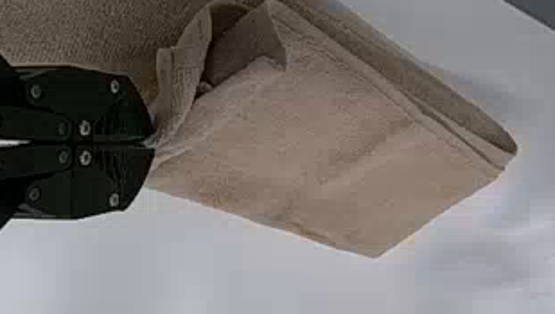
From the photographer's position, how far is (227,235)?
0.403 m

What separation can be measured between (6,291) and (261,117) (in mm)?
387

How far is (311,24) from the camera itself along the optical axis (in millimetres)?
224

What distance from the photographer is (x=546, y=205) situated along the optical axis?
16.23 inches

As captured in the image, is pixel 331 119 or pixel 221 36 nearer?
pixel 221 36

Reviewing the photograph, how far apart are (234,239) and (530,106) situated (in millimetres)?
296

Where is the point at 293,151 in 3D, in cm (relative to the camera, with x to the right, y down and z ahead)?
(1.3, -0.4, 30.4)

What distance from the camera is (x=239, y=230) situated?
397 millimetres

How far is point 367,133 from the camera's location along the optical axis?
0.295 metres

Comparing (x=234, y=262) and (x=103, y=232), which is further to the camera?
(x=234, y=262)

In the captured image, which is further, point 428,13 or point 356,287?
point 356,287

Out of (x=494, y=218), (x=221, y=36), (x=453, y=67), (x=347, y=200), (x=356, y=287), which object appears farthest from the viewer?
(x=356, y=287)

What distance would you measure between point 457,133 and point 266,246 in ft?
0.746

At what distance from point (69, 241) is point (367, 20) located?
0.343 m

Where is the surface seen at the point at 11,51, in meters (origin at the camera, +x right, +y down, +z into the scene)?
(-0.153, -0.061, 0.223)

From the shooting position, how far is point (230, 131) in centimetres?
27.8

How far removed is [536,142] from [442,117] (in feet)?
0.394

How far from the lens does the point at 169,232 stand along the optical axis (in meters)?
0.390

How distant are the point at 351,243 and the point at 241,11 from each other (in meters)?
0.271

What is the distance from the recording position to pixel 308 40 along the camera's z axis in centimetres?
22.8

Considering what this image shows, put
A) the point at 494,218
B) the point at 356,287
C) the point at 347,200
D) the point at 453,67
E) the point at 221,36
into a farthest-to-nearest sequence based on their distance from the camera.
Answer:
the point at 356,287 → the point at 494,218 → the point at 347,200 → the point at 453,67 → the point at 221,36

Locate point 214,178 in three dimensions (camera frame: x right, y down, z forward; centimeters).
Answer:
(-4.9, 1.7, 31.0)

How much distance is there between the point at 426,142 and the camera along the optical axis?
30.2 centimetres
